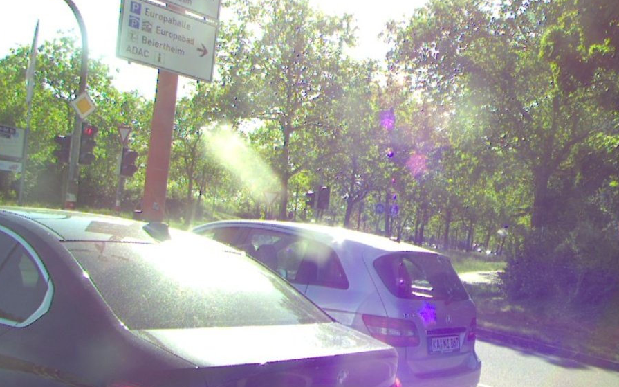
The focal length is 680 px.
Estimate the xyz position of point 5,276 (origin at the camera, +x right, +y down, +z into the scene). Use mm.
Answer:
(-1277, 348, 3074)

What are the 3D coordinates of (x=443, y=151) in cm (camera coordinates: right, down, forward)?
(586, -173, 2939)

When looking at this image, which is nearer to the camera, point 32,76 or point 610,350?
point 610,350

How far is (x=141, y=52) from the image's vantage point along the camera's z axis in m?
13.4

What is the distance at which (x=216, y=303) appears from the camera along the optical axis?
3.09m

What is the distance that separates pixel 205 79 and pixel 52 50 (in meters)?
31.8

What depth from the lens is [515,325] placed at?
544 inches

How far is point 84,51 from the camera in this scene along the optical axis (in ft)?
140

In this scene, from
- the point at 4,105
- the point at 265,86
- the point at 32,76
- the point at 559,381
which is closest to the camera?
the point at 559,381

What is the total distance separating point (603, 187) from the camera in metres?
16.0

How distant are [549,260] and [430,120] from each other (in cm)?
1410

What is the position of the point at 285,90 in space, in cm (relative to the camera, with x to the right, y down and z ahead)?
(-106, -485, 3452)

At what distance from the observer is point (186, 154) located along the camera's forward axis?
56290 millimetres

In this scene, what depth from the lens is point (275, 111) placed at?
3896 centimetres

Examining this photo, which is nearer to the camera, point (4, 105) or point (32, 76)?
point (32, 76)

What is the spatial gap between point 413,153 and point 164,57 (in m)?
22.5

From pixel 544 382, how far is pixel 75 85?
36.7 metres

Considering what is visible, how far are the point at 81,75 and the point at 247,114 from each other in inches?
495

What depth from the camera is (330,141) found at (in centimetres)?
3310

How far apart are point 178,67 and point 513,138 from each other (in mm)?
19233

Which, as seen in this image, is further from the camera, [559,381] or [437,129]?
[437,129]

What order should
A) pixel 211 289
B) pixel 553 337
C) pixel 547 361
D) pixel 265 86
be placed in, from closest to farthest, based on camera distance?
pixel 211 289 < pixel 547 361 < pixel 553 337 < pixel 265 86

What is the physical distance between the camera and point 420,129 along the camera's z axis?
31872 millimetres
